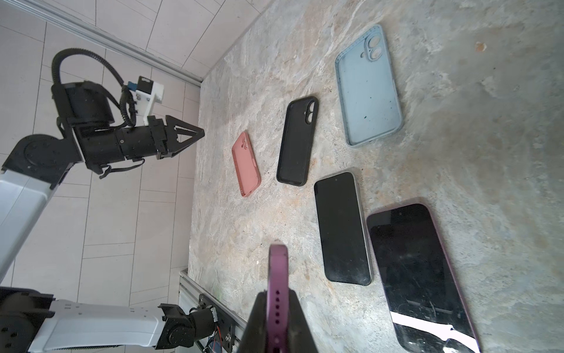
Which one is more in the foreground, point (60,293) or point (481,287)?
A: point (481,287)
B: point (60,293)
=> A
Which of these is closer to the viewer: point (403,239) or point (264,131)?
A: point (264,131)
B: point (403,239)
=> B
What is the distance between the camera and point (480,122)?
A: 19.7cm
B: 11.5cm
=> A
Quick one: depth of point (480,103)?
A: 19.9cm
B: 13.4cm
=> A
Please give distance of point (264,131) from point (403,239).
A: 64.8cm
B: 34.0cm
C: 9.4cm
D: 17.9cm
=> B
